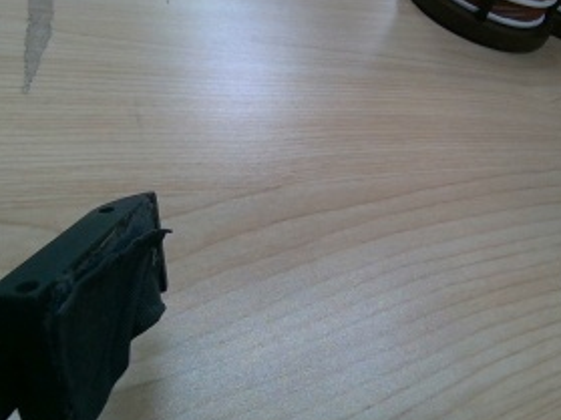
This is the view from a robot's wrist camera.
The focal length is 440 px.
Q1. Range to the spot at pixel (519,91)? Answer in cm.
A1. 23.9 centimetres

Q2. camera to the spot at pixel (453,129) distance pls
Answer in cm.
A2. 20.0 centimetres

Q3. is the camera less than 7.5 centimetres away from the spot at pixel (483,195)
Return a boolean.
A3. false

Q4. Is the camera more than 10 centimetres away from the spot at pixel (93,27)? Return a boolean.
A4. true

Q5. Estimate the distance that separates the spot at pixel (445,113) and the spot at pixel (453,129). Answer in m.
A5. 0.012 metres

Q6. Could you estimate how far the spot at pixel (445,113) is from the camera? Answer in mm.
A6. 208 millimetres

